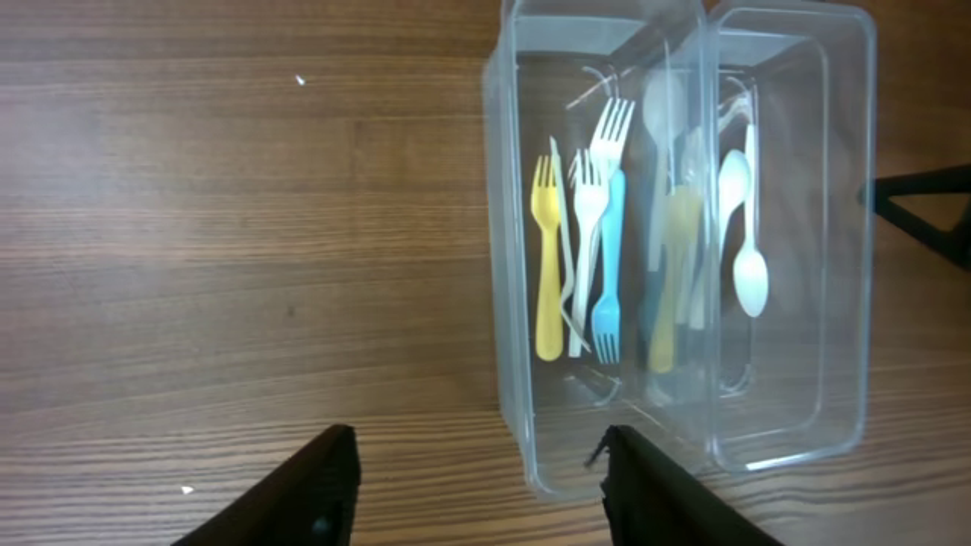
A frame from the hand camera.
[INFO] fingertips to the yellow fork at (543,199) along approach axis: 31 centimetres
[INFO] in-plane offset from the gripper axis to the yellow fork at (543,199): right 5 centimetres, down 5 centimetres
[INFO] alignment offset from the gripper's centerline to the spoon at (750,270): right 23 centimetres, down 12 centimetres
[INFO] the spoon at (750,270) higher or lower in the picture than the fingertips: higher
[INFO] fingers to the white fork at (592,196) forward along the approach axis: 32 centimetres
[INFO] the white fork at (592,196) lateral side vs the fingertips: right
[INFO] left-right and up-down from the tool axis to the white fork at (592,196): right 9 centimetres, down 5 centimetres
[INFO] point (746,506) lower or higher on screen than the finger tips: lower
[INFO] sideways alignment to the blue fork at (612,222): right 10 centimetres
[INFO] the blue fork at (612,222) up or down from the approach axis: down
